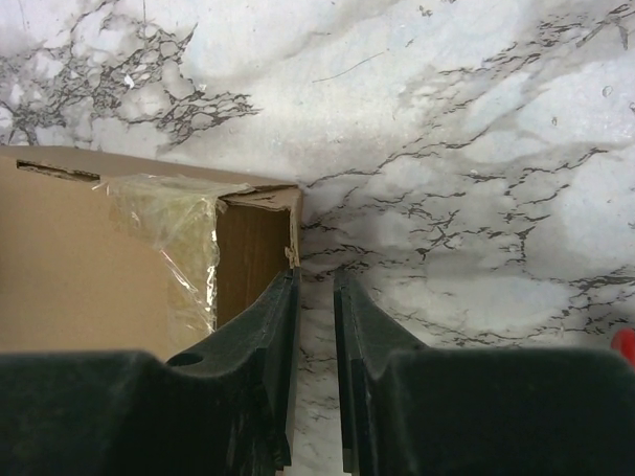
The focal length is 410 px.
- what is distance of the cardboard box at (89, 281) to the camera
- 7.3 inches
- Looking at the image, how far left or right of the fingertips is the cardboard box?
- Left 4.2 inches
